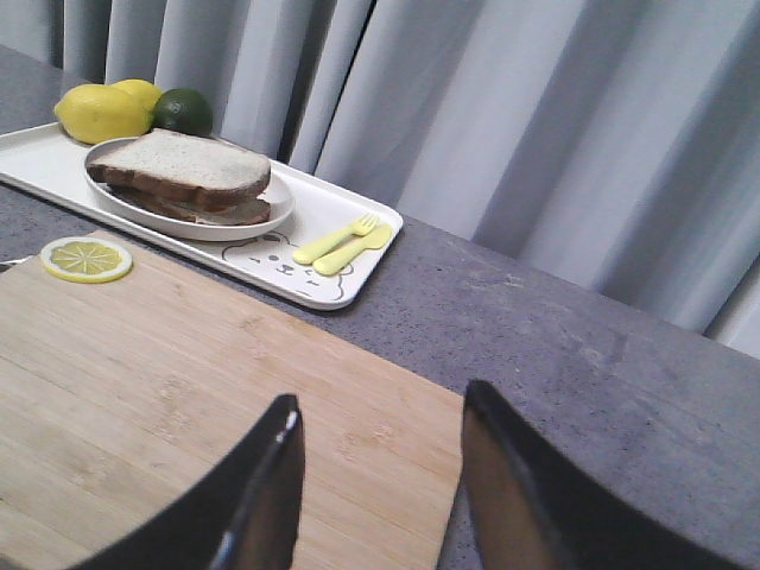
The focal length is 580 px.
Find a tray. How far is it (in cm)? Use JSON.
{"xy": [259, 261], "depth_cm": 52.7}
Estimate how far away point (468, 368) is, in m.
0.486
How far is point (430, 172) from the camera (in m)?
0.767
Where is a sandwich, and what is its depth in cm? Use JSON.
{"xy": [175, 175], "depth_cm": 51.4}
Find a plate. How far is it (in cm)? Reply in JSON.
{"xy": [278, 195], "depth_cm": 63.4}
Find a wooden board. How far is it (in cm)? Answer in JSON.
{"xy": [135, 377], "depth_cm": 34.3}
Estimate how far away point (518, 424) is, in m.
0.094
